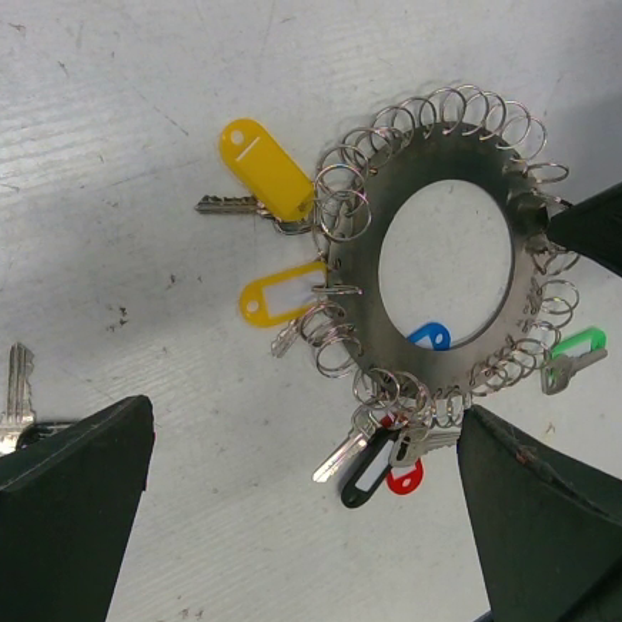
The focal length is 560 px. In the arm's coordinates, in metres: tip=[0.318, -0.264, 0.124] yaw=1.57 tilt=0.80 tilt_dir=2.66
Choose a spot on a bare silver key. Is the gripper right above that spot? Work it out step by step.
Bare silver key: at (364, 428)
Going straight down, the gripper lands at: (206, 342)
Error right in the image ≈ 0.080 m
Error up in the image ≈ -0.051 m
Image right, in the arm's axes = (cos(yaw), sin(yaw)) = (cos(1.57), sin(1.57)) = (0.001, 1.000)
Image up, in the arm's axes = (-sin(yaw), cos(yaw)) = (-1.000, 0.001)
Move = error right × image right + error up × image up = 0.080 × (0.001, 1.000) + (-0.051) × (-1.000, 0.001) = (0.051, 0.080) m
Goal = tip + move = (0.318, -0.264) + (0.051, 0.080) = (0.369, -0.184) m
Distance to move = √(0.051² + 0.080²) = 0.095 m
Lined up (within 0.02 m)? 0.095 ≥ 0.02, so no
